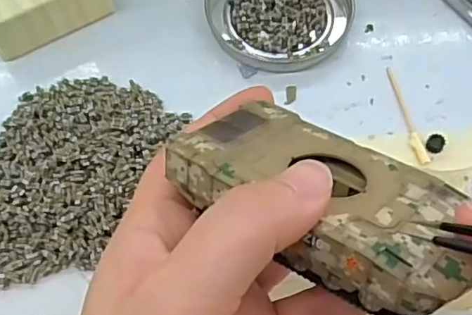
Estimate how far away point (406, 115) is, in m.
0.276
